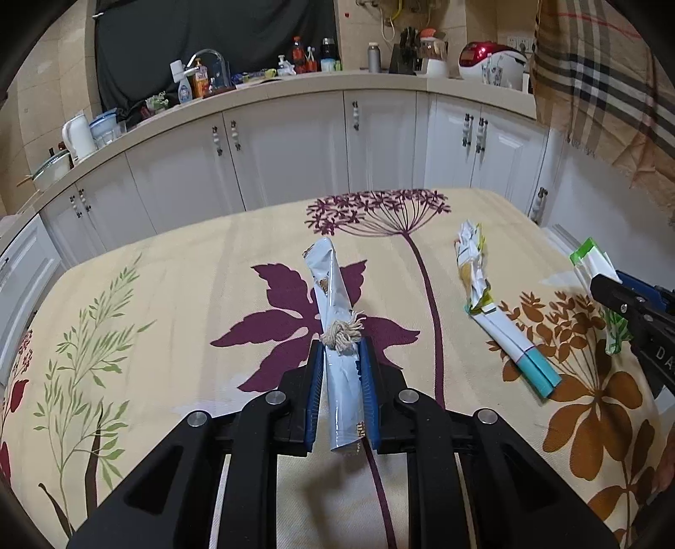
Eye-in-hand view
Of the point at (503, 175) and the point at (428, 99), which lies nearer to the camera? I'd say the point at (503, 175).
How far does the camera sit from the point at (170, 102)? Roughly 37.1 in from the viewpoint.
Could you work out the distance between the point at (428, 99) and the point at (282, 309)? Roughly 41.5 in in a straight line.
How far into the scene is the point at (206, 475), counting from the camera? It's roughly 2.0 in from the lens.
